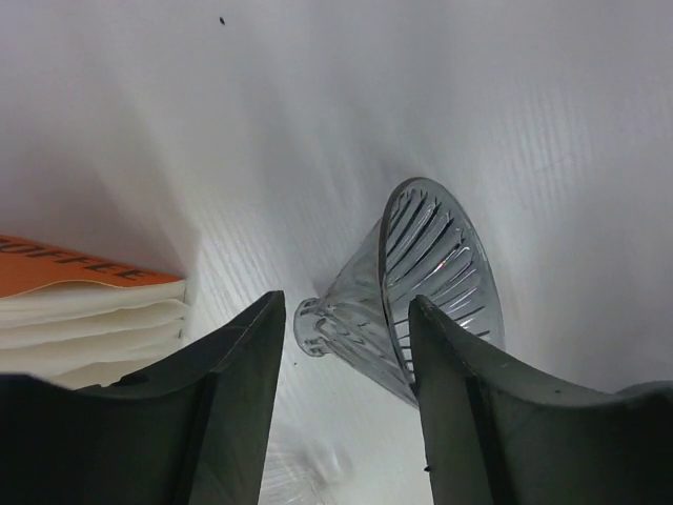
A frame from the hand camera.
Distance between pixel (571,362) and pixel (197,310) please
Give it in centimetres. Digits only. 21.9
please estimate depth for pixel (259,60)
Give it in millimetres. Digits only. 196
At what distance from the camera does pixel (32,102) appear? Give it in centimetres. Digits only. 21.1
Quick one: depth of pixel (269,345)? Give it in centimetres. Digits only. 11.9
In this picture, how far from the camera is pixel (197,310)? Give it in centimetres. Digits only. 24.1
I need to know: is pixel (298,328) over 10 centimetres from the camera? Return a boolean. true
